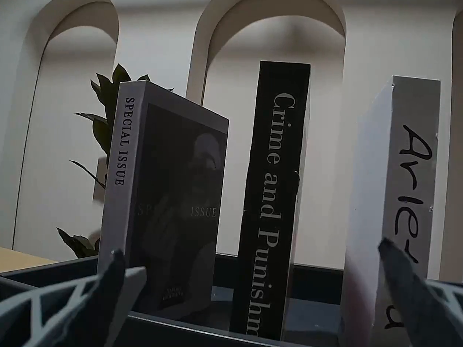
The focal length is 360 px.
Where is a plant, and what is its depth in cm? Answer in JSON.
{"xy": [107, 90], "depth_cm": 158.5}
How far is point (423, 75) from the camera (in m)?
1.58
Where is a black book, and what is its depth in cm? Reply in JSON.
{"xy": [277, 156], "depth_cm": 27.7}
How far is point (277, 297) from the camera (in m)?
0.27
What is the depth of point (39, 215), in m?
2.23
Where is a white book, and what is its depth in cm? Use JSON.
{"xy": [398, 135], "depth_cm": 27.9}
